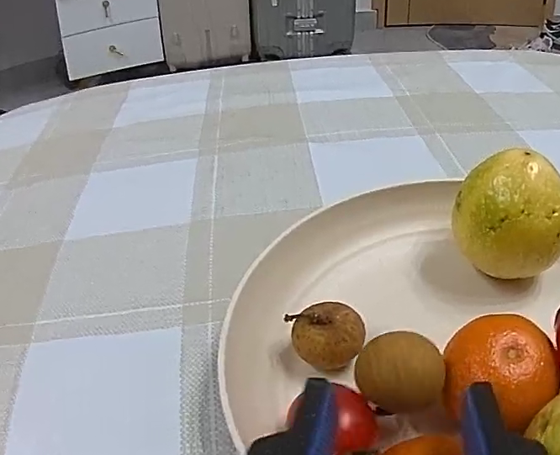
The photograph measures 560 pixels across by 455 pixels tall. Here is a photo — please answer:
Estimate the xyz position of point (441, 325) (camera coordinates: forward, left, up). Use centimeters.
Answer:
(24.7, -8.0, -4.9)

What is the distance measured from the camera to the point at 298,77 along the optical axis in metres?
0.551

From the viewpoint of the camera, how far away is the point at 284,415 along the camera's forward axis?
0.688 ft

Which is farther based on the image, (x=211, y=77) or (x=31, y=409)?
(x=211, y=77)

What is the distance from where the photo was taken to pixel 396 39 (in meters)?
2.521

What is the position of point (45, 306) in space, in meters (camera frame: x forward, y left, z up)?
(0.297, 0.149, -0.045)

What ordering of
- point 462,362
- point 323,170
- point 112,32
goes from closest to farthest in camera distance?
point 462,362, point 323,170, point 112,32

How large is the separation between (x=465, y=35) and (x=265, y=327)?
277.4 cm

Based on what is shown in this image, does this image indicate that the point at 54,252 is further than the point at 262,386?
Yes

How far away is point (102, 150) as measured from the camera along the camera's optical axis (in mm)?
454

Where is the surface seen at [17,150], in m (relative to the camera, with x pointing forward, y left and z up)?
(0.481, 0.275, 0.080)

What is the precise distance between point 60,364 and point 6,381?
0.119ft

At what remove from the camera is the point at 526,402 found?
0.173 metres

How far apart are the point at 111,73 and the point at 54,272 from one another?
212.3cm

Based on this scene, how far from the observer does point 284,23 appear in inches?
83.86

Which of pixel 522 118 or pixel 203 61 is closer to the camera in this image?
pixel 522 118

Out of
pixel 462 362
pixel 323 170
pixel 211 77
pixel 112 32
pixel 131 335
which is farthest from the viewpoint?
pixel 112 32

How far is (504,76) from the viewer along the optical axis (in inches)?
19.94

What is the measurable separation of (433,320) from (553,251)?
0.073 m

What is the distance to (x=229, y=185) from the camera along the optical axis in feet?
1.255

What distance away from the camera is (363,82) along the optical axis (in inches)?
20.51

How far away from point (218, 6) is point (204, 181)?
1939mm

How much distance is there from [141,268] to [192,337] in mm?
72
